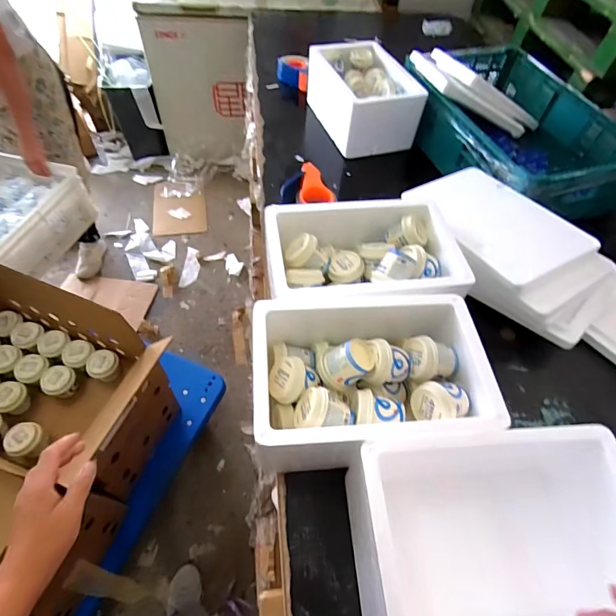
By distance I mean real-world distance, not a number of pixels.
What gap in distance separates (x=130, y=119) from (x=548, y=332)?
7.017 feet

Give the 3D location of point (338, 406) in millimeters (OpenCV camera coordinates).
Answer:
(43, 138, 540)

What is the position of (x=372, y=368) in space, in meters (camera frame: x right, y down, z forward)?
(0.098, 0.092, 0.579)

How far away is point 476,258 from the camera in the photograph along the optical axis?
70.5 centimetres

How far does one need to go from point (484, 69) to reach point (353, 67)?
0.421 meters

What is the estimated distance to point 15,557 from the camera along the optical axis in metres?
0.374

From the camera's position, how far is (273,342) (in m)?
0.656

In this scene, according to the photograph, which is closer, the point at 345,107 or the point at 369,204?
the point at 369,204

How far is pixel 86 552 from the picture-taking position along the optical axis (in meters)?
0.889

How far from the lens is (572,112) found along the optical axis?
1.065m

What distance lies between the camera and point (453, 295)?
641mm

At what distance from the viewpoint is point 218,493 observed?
1301 mm

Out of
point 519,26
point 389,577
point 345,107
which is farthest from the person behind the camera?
point 519,26

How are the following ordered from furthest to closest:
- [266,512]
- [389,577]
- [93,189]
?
1. [93,189]
2. [266,512]
3. [389,577]

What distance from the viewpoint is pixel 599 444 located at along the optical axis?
0.499m

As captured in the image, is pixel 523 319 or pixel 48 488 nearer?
pixel 48 488

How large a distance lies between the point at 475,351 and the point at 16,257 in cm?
120.3

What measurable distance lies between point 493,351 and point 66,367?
38.05 inches

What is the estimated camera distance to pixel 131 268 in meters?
1.785

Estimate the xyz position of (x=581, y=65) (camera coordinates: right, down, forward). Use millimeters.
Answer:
(903, -801, 1267)

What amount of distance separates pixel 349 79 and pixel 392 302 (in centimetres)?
74.7

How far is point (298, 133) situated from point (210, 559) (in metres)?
1.385

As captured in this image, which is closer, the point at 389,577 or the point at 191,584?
the point at 389,577
